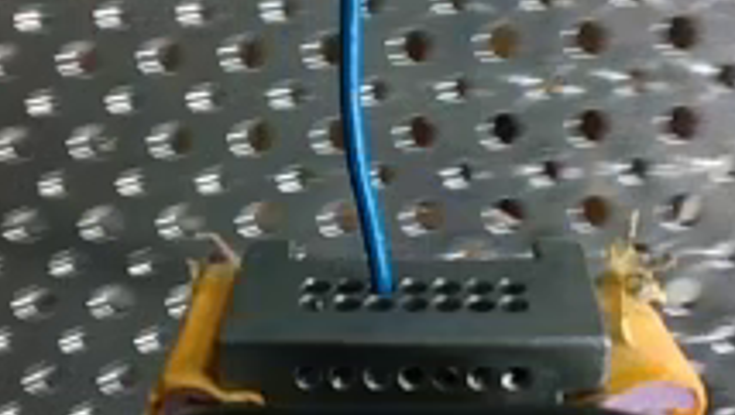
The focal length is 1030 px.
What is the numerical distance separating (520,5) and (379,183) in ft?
0.17

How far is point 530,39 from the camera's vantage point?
0.23 meters

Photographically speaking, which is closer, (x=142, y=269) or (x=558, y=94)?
(x=558, y=94)

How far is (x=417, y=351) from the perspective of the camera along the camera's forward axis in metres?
0.11

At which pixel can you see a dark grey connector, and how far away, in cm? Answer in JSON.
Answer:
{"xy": [406, 324], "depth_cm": 11.0}

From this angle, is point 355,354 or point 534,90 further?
point 534,90

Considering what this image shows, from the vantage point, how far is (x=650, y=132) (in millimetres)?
233

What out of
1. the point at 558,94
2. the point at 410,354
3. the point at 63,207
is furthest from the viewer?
the point at 63,207

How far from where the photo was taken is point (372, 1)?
24.0 centimetres

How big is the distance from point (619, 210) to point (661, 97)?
1.08 inches

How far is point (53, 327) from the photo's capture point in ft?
0.87

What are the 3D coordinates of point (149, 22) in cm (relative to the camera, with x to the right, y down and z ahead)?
(-5.2, -4.4, 24.8)

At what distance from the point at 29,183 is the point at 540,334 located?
7.21 inches

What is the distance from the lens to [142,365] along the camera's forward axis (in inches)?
10.30

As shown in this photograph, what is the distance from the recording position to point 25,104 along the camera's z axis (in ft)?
0.84

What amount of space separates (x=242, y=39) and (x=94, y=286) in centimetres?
7.3

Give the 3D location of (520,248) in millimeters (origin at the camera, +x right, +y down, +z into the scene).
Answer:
(36, 10, 242)

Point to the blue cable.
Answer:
(358, 39)

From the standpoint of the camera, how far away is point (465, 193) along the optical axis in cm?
24.2
